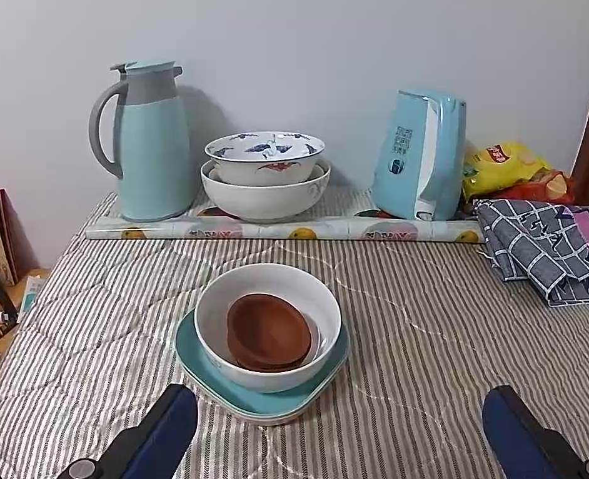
Q: How far away does pixel [55, 379] sit from the point where this was shot? (Unit: inches)
A: 12.9 in
Q: Going by depth from the camera, is pixel [470, 333] the nearer one relative to pixel [490, 456]? (yes/no)
A: no
Q: how far away is pixel [318, 19] from the camera in this shot
(Unit: inches)
A: 22.1 in
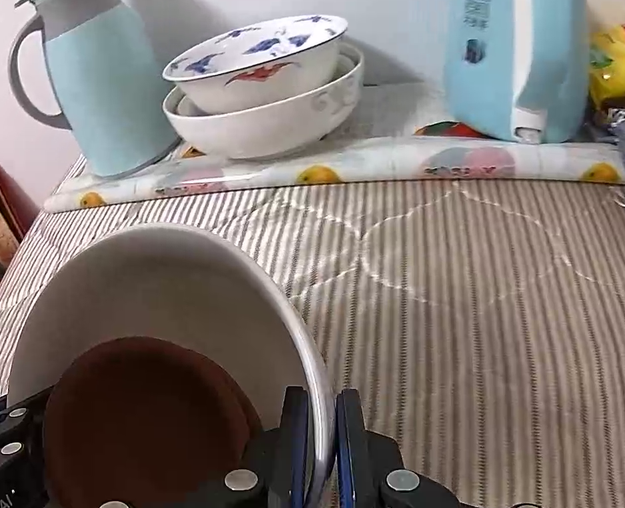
Q: How far away does pixel [179, 341] sit from the point where this was shot? (Unit: inches)
A: 5.8 in
Q: Going by depth from the camera, is pixel [59, 307] the nearer one relative to pixel [322, 390]? (yes/no)
A: no
Q: how far away is pixel [149, 16] from the camera in this shot
(Unit: inches)
A: 16.5 in
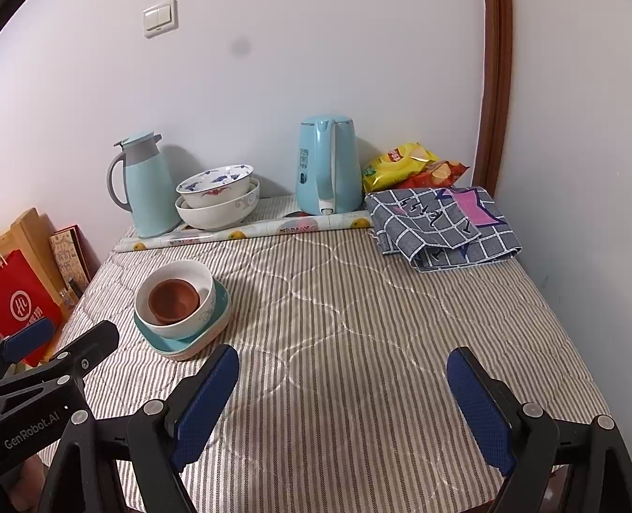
Q: How far away does pixel [345, 140] sit from the point where this was shot? (Unit: inches)
A: 21.0 in
Q: Going by depth from the camera, is pixel [217, 483] the nearer one relative to pixel [364, 239]? (yes/no)
A: yes
Q: how far away is pixel [444, 146] from the camera in this shot
(Unit: inches)
A: 26.4 in
